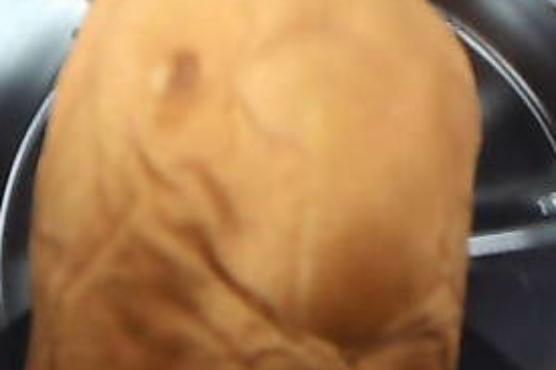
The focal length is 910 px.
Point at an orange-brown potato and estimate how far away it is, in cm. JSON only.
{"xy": [249, 284], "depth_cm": 7.8}
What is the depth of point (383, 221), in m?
0.081
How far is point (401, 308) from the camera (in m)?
0.081
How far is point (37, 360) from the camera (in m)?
0.084
